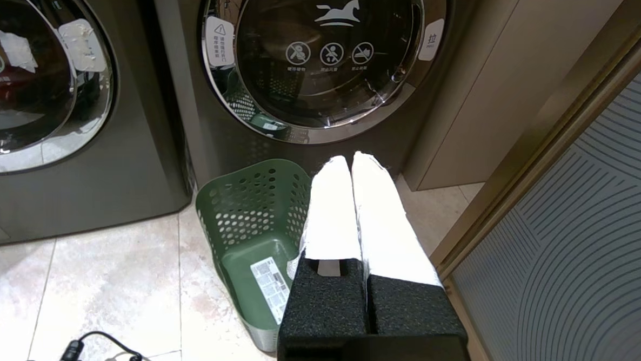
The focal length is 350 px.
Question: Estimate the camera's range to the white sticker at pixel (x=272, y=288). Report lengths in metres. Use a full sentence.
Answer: In this image, the depth of the white sticker at pixel (x=272, y=288) is roughly 0.967 m.

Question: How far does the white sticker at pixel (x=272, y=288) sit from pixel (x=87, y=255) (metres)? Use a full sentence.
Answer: A string stretched from pixel (x=87, y=255) to the white sticker at pixel (x=272, y=288) would measure 0.530 m.

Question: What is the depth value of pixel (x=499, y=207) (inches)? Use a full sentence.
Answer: Measured from the camera, pixel (x=499, y=207) is 24.7 in away.

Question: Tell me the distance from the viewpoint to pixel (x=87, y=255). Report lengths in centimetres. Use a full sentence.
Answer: The estimated depth of pixel (x=87, y=255) from the camera is 96.7 cm.

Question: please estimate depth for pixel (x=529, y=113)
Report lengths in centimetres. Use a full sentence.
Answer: The depth of pixel (x=529, y=113) is 99.5 cm.

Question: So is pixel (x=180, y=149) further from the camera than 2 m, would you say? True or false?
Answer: false

